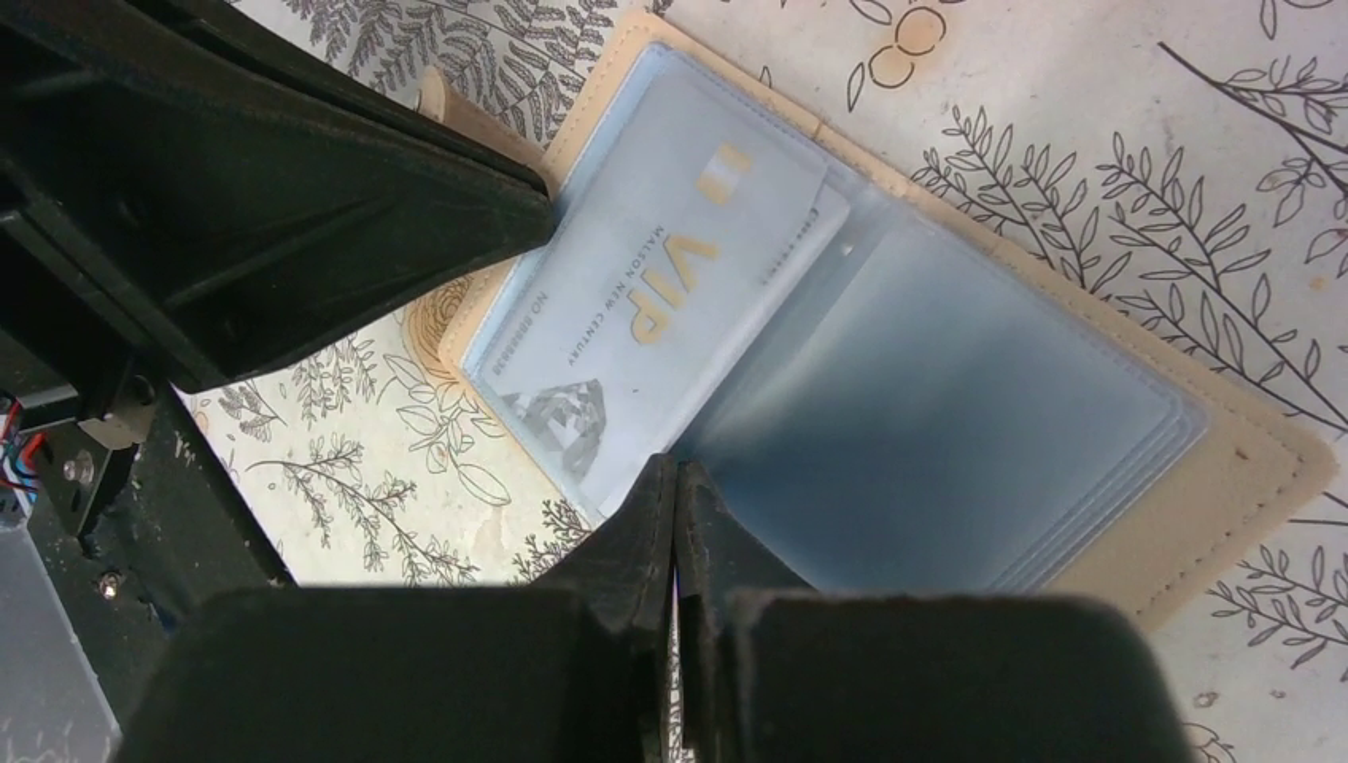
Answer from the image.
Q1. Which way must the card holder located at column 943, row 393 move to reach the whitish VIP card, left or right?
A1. Left.

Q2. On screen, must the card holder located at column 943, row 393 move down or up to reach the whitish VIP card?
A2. Up.

